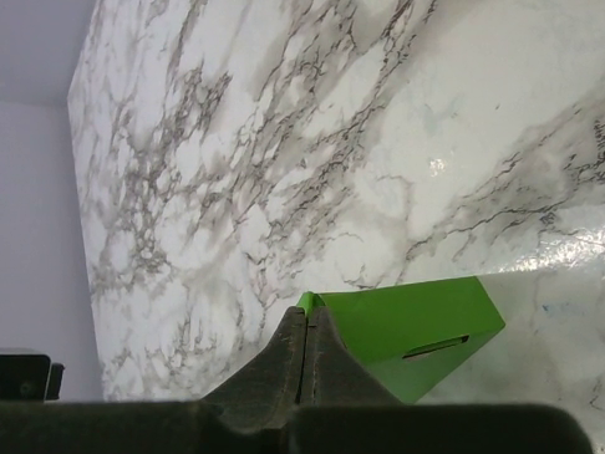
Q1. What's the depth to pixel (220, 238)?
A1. approximately 15.6 in

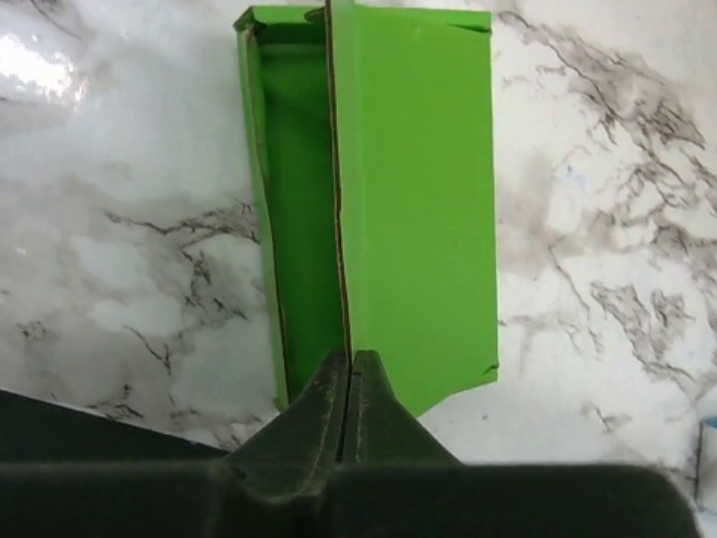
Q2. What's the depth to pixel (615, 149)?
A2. approximately 10.6 in

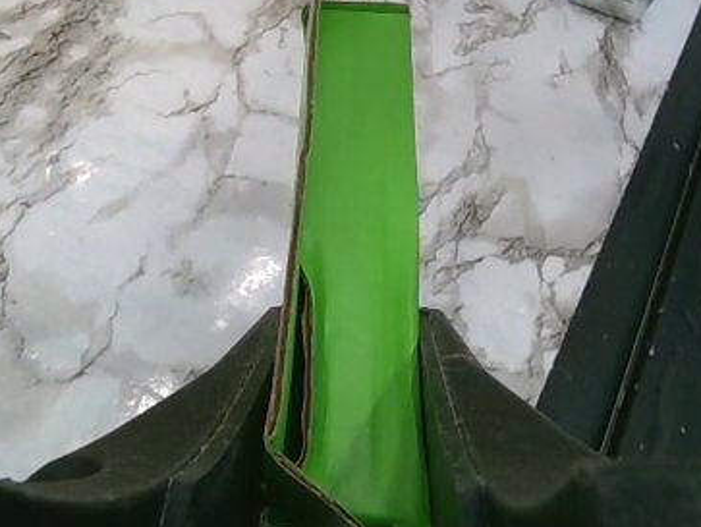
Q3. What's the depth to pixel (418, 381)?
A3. approximately 4.6 in

